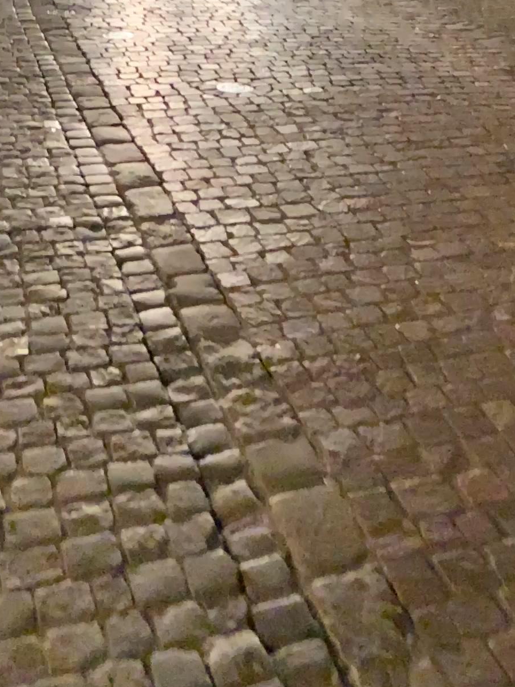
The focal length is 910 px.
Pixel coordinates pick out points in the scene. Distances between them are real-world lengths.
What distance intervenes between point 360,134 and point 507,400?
202cm

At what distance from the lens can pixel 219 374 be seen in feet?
7.61

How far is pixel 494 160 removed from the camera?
371cm

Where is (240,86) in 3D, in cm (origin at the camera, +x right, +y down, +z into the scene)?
(-9, -129, 449)

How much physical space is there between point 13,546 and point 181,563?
12.5 inches

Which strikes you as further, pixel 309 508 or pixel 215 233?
pixel 215 233

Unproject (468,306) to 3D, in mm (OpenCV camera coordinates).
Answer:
(614, -109, 2622)

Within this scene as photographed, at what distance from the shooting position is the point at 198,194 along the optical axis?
3.30 m

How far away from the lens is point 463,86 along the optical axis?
4.64 metres

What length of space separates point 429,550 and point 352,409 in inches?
19.0

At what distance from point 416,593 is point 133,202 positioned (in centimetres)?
192

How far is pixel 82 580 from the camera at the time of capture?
5.61ft

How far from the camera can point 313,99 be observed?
14.3 feet

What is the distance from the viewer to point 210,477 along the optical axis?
1.98m

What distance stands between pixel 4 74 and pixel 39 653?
11.9 ft

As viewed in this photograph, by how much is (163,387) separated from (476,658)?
100 cm

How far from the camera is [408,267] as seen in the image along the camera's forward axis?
282cm

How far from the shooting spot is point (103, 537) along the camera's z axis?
71.2 inches

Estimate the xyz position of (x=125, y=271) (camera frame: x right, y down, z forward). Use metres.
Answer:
(-0.40, -0.22, 2.76)
